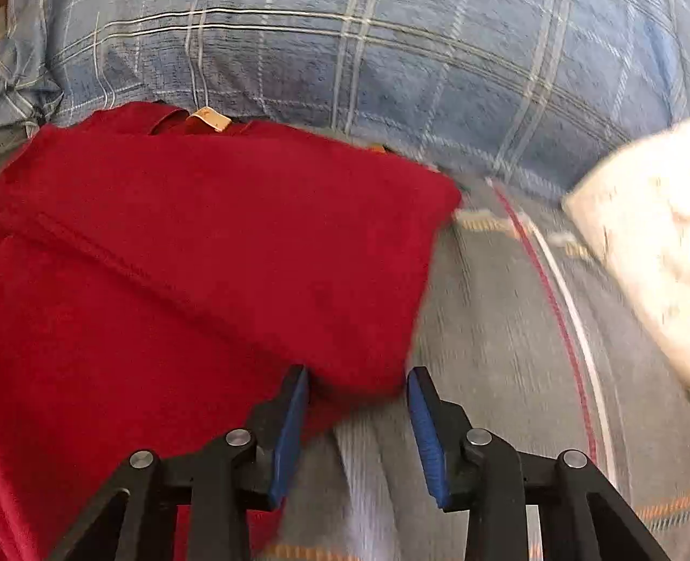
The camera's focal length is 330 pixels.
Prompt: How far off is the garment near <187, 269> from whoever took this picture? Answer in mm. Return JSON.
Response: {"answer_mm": 135}

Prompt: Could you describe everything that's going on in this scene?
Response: A piece of dark red fabric lies folded on a grey cloth with red, white and orange stripes, and the two dark fingers of a gripper with blue pads are open around one corner of it. Behind it is a blue plaid cloth that looks like denim. Something pale and cream-coloured pokes in at the right edge.

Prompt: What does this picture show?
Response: It shows an open two-fingered gripper at the corner of a folded red cloth lying on a grey striped fabric, with blue plaid cloth behind it.

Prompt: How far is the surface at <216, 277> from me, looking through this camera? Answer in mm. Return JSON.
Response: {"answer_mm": 135}

